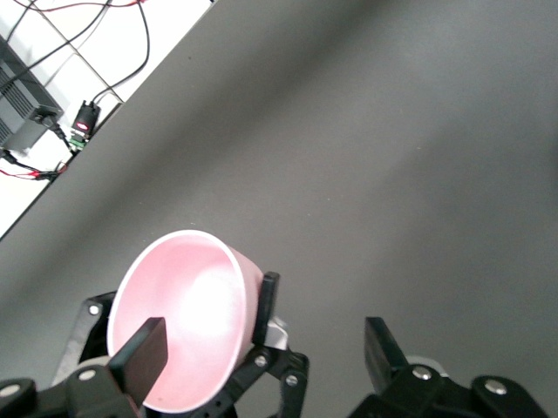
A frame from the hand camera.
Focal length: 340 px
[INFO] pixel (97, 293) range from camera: 25.6 inches
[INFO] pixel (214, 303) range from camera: 8.6 inches
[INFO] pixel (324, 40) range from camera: 21.2 inches
